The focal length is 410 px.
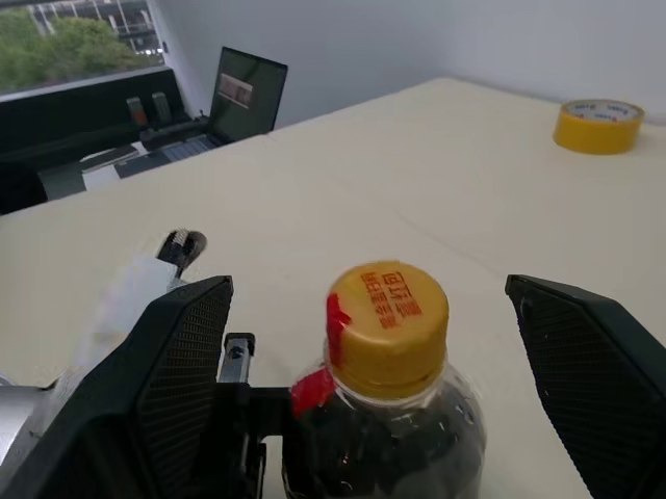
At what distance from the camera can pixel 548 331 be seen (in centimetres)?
8.5

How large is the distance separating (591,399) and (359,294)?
0.156 feet

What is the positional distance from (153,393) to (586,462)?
0.250 feet

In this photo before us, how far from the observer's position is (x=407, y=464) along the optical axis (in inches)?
3.77

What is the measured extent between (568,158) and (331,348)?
1.577 ft

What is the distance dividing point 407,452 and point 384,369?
0.085 ft

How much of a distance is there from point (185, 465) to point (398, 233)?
0.328m

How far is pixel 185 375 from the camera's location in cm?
7.3

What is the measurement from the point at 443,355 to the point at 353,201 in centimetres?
35.1

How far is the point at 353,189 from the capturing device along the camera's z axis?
457 millimetres

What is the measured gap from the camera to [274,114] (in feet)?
2.667

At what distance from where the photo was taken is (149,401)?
60 millimetres

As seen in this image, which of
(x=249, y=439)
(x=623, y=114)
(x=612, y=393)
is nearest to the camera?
(x=612, y=393)

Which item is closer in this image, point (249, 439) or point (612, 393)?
point (612, 393)

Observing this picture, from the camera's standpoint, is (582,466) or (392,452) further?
(392,452)

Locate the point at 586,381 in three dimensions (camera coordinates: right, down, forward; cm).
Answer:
(4.7, 2.4, 7.3)

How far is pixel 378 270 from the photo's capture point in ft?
0.320

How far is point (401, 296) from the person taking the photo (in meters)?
0.091

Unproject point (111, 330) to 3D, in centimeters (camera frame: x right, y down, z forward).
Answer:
(-5.8, 2.2, 10.9)

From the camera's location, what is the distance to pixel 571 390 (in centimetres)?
7.7

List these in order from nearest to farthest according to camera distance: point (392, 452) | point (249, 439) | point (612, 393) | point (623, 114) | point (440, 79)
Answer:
1. point (612, 393)
2. point (392, 452)
3. point (249, 439)
4. point (623, 114)
5. point (440, 79)

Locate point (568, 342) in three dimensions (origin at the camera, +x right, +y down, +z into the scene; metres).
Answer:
(0.047, 0.018, 0.079)
